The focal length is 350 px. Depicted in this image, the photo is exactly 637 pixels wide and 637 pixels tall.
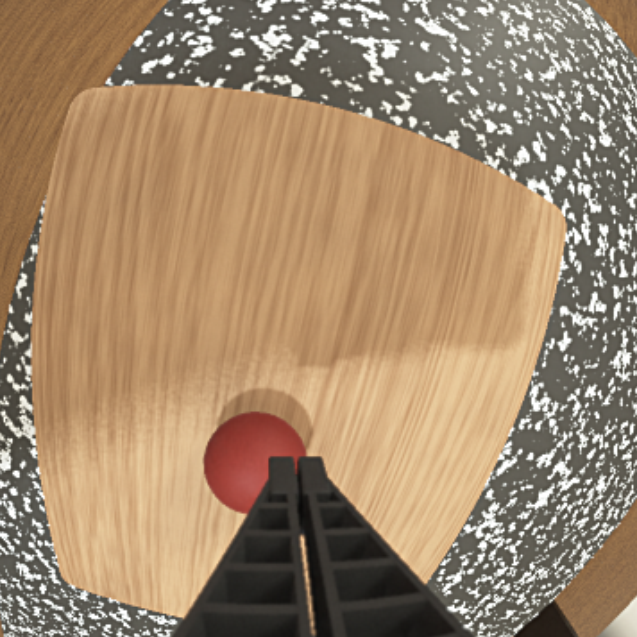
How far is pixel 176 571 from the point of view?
207mm

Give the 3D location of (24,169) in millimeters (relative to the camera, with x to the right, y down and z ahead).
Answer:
(-815, -496, 699)

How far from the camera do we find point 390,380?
0.675 ft

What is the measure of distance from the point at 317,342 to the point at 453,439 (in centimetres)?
11.8

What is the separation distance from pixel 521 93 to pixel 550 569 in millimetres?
467

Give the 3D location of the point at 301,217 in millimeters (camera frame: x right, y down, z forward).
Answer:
(-8, -56, 186)

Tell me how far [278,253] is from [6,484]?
0.285m

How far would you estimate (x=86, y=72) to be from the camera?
27.12 inches

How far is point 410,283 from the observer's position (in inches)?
7.84

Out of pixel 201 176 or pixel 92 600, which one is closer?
pixel 201 176

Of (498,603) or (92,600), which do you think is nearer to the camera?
(92,600)

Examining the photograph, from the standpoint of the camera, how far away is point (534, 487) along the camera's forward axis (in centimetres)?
23.9

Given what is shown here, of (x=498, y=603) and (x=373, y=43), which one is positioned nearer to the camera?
(x=373, y=43)

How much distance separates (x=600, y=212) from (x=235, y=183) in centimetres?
27.4

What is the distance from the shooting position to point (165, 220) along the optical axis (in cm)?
17.6

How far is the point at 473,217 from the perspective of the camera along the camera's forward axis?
19.9 cm

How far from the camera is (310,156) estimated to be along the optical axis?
0.598 feet
